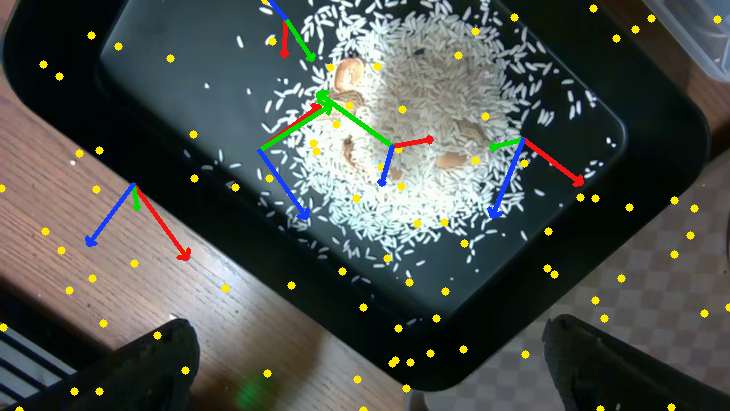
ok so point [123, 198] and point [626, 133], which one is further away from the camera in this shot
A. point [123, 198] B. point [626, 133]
A
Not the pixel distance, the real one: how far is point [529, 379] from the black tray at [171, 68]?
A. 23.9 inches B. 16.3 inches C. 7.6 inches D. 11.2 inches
D
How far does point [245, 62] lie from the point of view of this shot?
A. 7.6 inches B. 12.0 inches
A
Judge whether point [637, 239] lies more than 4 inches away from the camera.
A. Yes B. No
A
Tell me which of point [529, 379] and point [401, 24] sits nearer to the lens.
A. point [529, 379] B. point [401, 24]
B
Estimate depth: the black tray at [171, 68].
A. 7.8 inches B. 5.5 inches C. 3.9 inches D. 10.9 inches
A
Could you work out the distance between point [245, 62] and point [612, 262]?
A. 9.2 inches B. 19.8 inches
A
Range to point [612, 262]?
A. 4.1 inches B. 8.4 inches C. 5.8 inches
B
